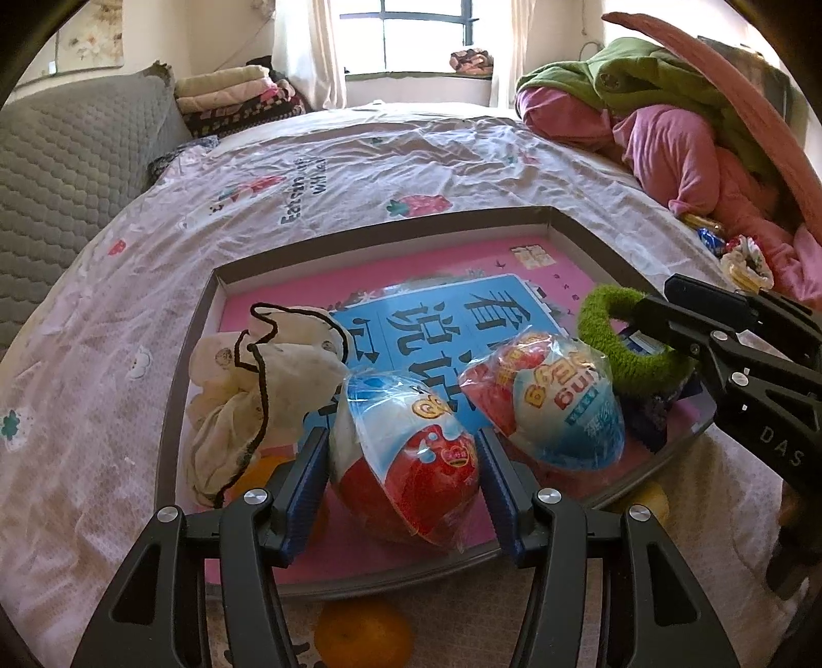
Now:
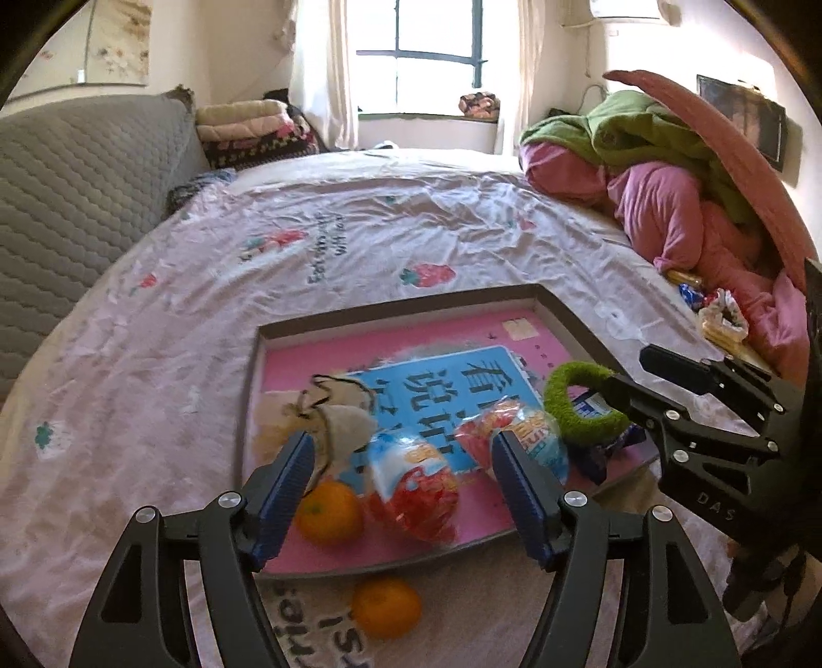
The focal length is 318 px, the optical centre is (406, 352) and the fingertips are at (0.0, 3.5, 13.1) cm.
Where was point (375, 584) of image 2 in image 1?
[347, 613]
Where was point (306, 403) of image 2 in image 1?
[244, 345]
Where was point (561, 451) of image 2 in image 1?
[615, 404]
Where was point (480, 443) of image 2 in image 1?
[497, 394]
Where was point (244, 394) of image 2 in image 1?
[187, 347]
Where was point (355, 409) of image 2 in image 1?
[315, 350]
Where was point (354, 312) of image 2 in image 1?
[328, 240]
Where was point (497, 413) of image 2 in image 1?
[521, 348]
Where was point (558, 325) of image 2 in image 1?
[579, 252]
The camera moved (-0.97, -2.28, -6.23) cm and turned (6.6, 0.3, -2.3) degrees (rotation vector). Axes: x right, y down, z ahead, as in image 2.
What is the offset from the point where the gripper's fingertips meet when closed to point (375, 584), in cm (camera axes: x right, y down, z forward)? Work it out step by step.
Same point in image 1: (347, 613)
Lens distortion: significant, but it mostly cancels in the depth
Without the rotation = (347, 613) rotated by (-6.6, -0.3, 2.3) degrees = (326, 678)
Shift in y = 678 - 584 = 94 px
Pixels from centre = 678 - 352 = 326 px
Depth = (focal length * move down - pixels from centre * move ahead) / shift = (318 * (-2.28) - 326 * (-6.23)) / 94 = (-725.04 - (-2030.98)) / 94 = 1305.94 / 94 = 13.9 cm
Right of the camera ~ -1.7 cm
Down from the camera ~ 12.6 cm
From the fingertips = (right, down, depth) - fingertips = (-1.7, 12.6, 13.9) - (0.0, 3.5, 13.1) = (-1.7, 9.1, 0.8) cm
Would closing now pinch that exact spot? no
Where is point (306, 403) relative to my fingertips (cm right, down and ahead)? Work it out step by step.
Same point in image 1: (244, 345)
Lens distortion: too large to triangulate
Estimated depth ~ 17.8 cm
Right of the camera ~ -5.8 cm
Down from the camera ~ 3.0 cm
From the fingertips = (right, down, depth) - fingertips = (-5.8, 3.0, 17.8) - (0.0, 3.5, 13.1) = (-5.8, -0.5, 4.7) cm
Would closing now pinch that exact spot? no
